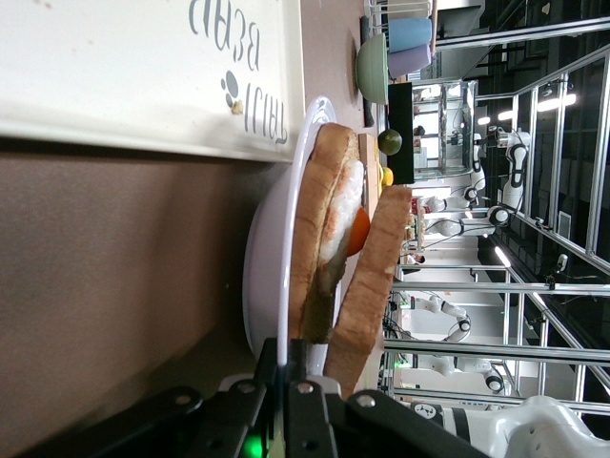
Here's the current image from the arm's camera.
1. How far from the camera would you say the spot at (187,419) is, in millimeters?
105 millimeters
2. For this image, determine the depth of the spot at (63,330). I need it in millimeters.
100 millimeters
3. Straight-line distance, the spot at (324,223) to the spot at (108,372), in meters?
0.107 meters
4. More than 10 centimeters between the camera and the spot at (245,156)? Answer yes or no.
yes
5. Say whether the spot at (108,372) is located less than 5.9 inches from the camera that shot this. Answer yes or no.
yes
